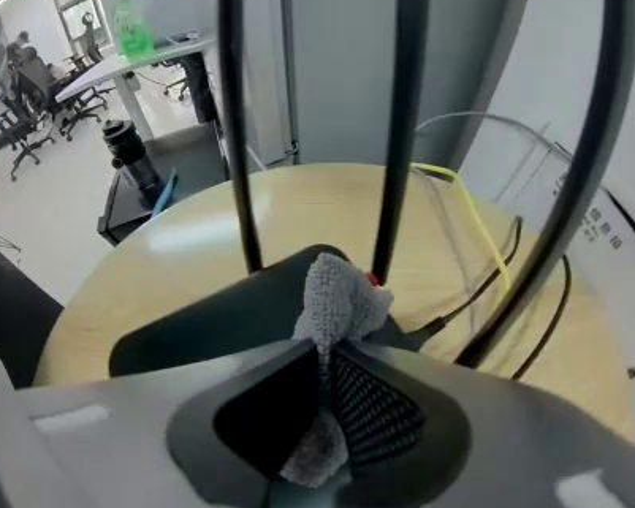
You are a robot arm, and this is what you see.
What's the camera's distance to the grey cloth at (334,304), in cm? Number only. 10.7
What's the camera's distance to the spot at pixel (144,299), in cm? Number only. 18.9
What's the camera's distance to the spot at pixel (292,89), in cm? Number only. 26.0
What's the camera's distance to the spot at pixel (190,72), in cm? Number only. 105.4
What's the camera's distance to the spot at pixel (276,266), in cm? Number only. 15.8
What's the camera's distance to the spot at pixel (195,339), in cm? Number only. 13.2
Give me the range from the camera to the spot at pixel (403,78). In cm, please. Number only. 6.9
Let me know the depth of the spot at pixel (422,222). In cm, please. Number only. 23.1
